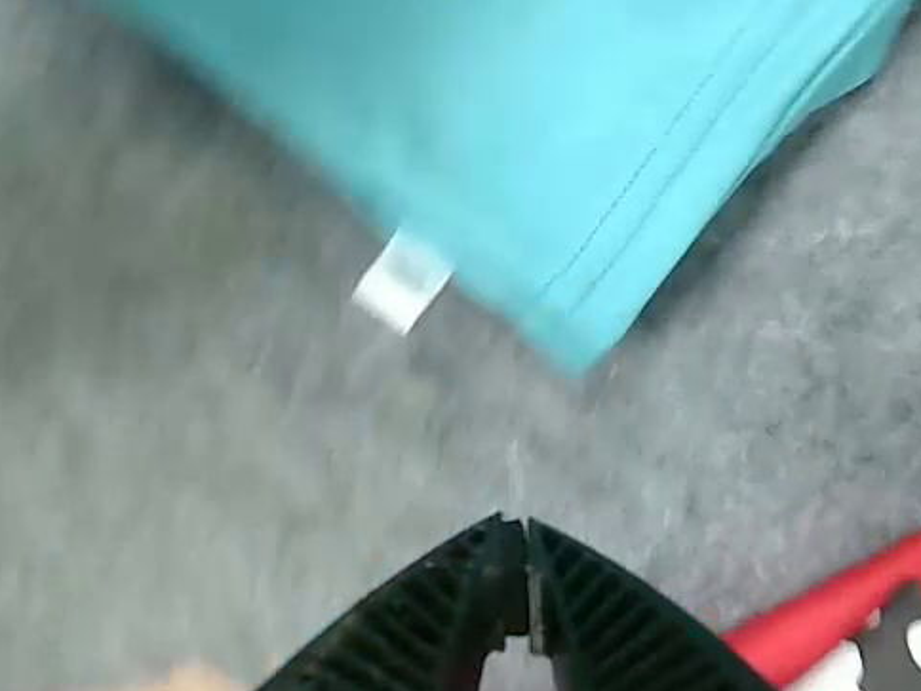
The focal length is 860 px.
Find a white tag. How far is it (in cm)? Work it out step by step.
Pixel: (402, 286)
Edges: (377, 317), (430, 245)
Apparent size = sqrt((430 - 377)^2 + (317 - 245)^2) = 89 px
Physical size ≈ 2.1 cm
Depth = focal length * physical size / apparent size = 860 * 2.1 / 89 = 20.3 cm
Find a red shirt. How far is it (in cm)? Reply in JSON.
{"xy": [824, 671], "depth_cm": 21.7}
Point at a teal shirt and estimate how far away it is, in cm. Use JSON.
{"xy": [541, 117], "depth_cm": 19.3}
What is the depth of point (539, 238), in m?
0.199
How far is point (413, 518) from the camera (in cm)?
22.2
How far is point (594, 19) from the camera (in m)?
0.188
